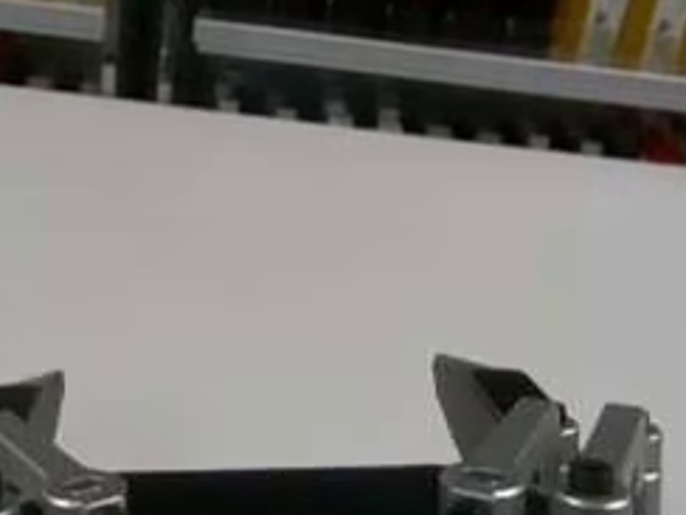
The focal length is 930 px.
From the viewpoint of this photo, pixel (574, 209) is 0.59 metres away.
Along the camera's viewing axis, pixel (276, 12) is 1.10 metres out.
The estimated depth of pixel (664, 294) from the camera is 0.51 metres.
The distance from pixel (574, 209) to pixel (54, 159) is 0.31 metres.
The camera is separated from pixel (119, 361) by 0.38 metres.
